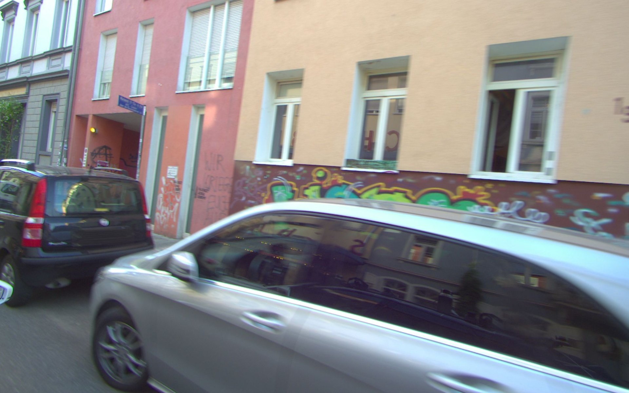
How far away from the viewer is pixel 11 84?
13.6 metres

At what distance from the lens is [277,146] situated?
283 inches

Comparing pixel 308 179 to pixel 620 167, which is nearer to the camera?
pixel 620 167

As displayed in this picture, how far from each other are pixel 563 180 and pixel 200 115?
7.49 meters

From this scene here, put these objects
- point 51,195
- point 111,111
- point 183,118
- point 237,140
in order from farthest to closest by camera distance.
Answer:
1. point 111,111
2. point 183,118
3. point 237,140
4. point 51,195

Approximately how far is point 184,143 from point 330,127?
415cm

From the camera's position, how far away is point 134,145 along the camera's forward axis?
1273 cm

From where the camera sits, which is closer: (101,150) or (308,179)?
(308,179)

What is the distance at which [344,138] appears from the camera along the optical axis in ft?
18.4

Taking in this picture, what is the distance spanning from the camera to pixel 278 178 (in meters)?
6.30

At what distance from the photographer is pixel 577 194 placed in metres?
4.01

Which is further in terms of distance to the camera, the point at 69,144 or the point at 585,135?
the point at 69,144

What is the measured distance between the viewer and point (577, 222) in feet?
13.1

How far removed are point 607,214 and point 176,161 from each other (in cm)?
831

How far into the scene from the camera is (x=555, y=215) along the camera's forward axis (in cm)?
410

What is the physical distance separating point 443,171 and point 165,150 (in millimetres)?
6869

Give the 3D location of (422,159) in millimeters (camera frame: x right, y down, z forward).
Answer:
(1634, -669, 4965)

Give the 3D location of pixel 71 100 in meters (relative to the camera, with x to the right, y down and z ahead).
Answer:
(-8.27, -3.43, 10.94)

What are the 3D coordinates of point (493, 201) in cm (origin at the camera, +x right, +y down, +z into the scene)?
(245, -5, 446)

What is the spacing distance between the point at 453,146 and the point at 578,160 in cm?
147

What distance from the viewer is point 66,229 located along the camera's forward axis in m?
3.66

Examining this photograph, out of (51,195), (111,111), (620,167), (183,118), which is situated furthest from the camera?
(111,111)

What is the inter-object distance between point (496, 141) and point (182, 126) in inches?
273
